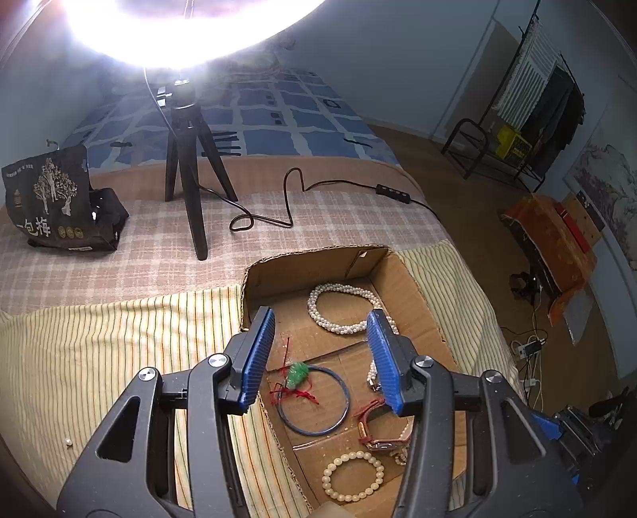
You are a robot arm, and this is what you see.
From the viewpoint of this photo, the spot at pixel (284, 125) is 23in away.
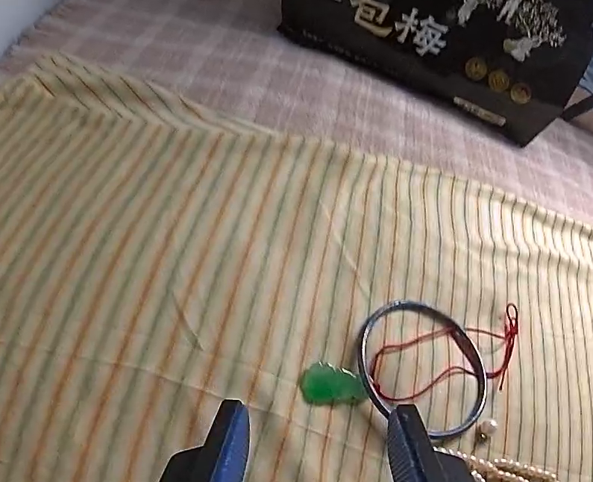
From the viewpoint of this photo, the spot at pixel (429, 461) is 3in away.
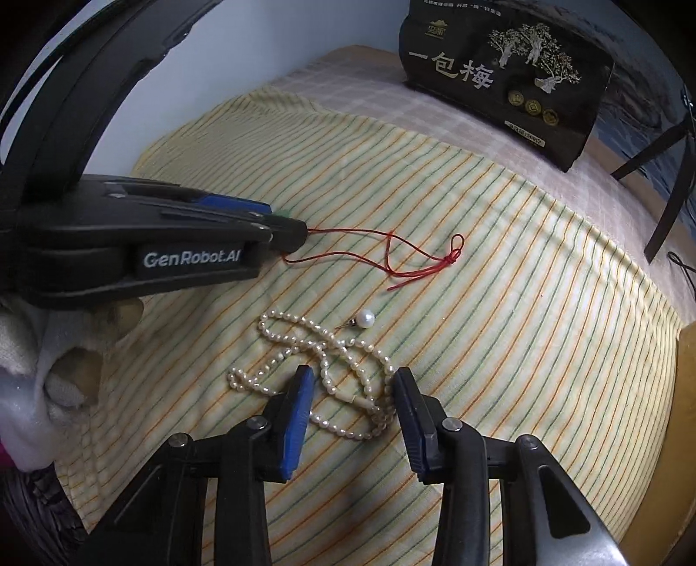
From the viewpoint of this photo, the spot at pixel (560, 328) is 5in away.
